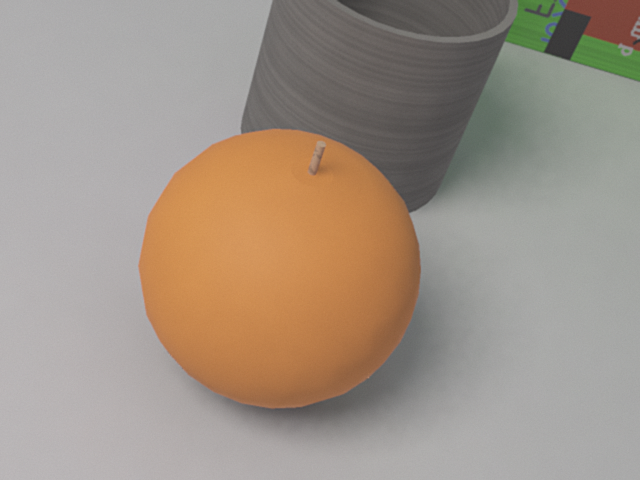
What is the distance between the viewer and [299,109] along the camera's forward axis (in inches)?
14.78

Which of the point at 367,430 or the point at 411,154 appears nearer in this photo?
the point at 367,430

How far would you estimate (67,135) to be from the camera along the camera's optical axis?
391 mm

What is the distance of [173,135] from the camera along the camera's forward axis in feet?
1.33

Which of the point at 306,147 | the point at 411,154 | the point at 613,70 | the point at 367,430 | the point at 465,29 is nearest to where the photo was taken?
the point at 306,147

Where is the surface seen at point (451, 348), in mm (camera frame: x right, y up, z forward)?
(45, -37, 364)

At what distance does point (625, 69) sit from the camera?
20.39 inches

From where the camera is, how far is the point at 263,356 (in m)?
0.28

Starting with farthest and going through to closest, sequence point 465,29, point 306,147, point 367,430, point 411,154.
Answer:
point 465,29
point 411,154
point 367,430
point 306,147

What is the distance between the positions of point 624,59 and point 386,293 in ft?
0.91

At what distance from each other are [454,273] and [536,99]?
0.13 metres

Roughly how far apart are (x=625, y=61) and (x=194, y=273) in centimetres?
30.9

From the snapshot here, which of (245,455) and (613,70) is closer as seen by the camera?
(245,455)

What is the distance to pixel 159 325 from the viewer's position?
0.30 meters

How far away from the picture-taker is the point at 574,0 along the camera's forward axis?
49.7 centimetres

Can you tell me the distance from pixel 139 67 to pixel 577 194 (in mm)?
186

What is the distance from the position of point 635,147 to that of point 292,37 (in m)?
0.19

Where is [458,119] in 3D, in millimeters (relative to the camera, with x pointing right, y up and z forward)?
(49, 43, 382)

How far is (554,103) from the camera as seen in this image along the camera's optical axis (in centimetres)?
48.9

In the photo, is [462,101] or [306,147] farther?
[462,101]

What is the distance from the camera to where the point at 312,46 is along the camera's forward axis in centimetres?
35.9

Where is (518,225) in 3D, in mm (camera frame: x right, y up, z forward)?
(78, 6, 420)

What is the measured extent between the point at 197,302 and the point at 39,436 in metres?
0.06
